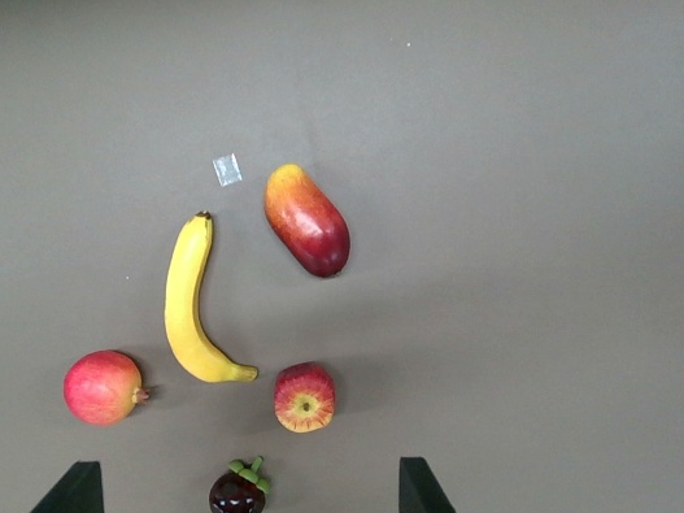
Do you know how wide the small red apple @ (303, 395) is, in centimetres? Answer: roughly 6.1 centimetres
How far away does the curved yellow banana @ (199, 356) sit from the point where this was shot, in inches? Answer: roughly 21.0 inches
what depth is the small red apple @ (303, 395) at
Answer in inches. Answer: roughly 19.9 inches
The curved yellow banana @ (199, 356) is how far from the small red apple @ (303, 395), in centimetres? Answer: roughly 11.8 centimetres
